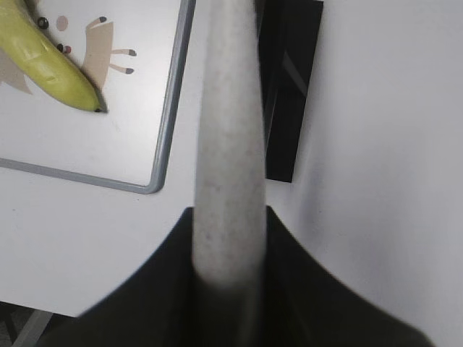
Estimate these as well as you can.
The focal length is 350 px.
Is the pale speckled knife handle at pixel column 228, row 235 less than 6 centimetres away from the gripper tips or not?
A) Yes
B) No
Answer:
A) Yes
